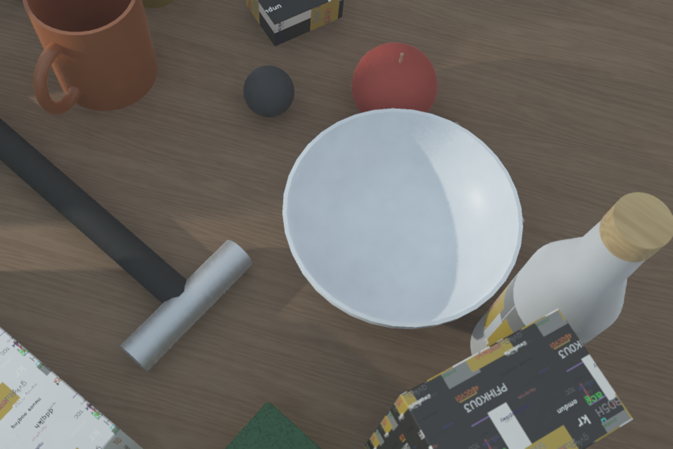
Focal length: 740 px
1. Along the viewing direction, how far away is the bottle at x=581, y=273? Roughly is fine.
40 centimetres
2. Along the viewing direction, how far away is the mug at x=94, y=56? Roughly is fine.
56 centimetres
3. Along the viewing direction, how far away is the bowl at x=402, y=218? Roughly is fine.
60 centimetres
